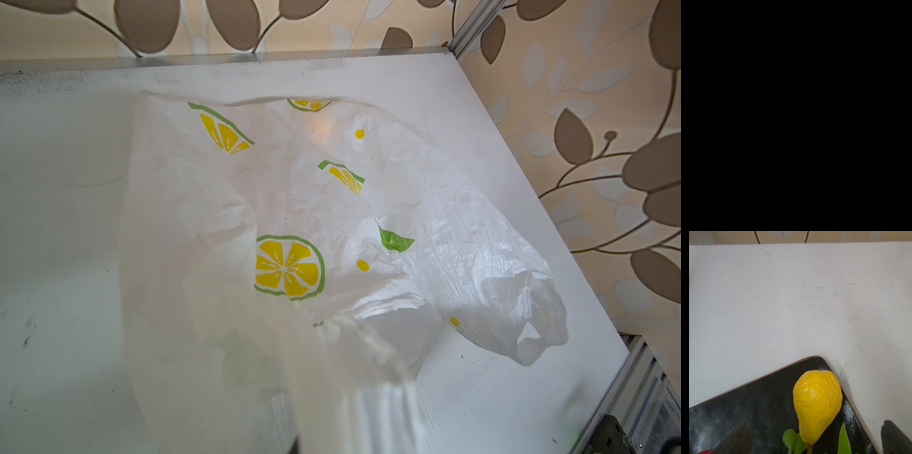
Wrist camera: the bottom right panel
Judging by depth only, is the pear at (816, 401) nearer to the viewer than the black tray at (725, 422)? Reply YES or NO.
YES.
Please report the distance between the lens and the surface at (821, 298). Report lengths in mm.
313 millimetres.
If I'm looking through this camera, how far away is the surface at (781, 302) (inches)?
11.9 inches.
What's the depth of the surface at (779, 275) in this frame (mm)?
338 millimetres.
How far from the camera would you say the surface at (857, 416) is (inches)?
7.7 inches.
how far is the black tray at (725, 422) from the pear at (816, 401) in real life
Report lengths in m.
0.101 metres.
